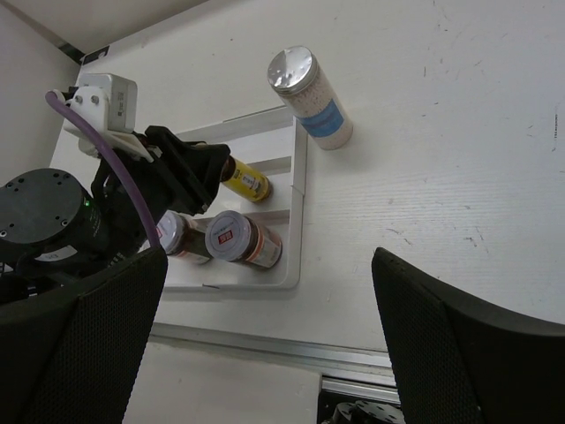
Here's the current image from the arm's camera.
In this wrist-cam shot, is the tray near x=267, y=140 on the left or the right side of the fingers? Left
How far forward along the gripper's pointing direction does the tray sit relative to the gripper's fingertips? Approx. 36.5 centimeters
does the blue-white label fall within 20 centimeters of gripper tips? No
